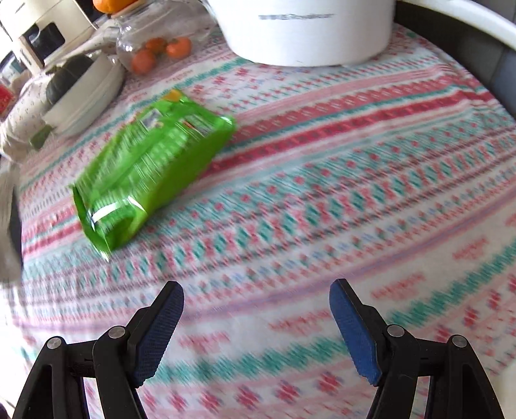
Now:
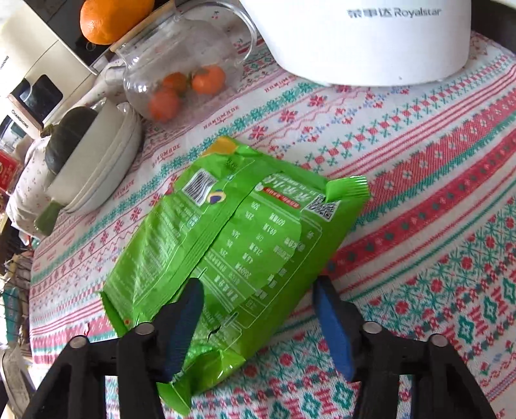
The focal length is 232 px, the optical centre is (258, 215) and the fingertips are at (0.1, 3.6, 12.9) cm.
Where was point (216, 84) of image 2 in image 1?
[182, 52]
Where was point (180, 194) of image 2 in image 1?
[138, 123]
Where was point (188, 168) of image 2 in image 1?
[148, 107]
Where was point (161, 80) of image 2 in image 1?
[145, 42]
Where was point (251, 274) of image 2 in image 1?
[161, 164]
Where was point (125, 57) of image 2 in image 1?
[121, 24]
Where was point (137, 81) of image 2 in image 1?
[126, 42]
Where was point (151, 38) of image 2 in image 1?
[142, 13]
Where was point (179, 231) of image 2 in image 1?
[131, 144]
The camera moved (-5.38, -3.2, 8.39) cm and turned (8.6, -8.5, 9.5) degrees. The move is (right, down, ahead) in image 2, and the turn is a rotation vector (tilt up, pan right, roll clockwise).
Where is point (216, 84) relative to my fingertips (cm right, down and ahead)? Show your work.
Match in image 1: (182, 52)
Lens distortion: too large to triangulate
Depth ≈ 22.1 cm
Right of the camera ≈ -4.6 cm
Down from the camera ≈ -14.3 cm
Offset = (right, down, depth) - fingertips = (-4.6, -14.3, 22.1) - (0.1, 3.6, 12.9) = (-4.7, -17.9, 9.2) cm
Between the fingers? no
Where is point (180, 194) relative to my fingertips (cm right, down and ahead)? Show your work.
Match in image 1: (138, 123)
Lens distortion: too large to triangulate
Depth ≈ 16.6 cm
Right of the camera ≈ -5.8 cm
Down from the camera ≈ -1.6 cm
Offset = (right, down, depth) - fingertips = (-5.8, -1.6, 16.6) - (0.1, 3.6, 12.9) = (-5.9, -5.2, 3.7) cm
Between the fingers? no
